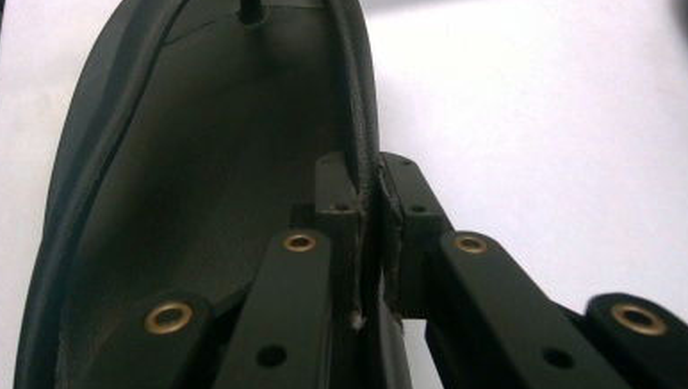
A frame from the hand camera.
What distance is pixel (496, 200) from the camera at? A rough figure will do. Tell me briefly.

Close to 6 inches.

In terms of depth, which comes first from the camera: pixel (524, 289) or pixel (47, 379)? Answer in a sentence.

That would be pixel (524, 289).

The black slipper at pixel (229, 159) — depth? A rough figure will do. Answer in a sentence.

The black slipper at pixel (229, 159) sits about 6 inches away.

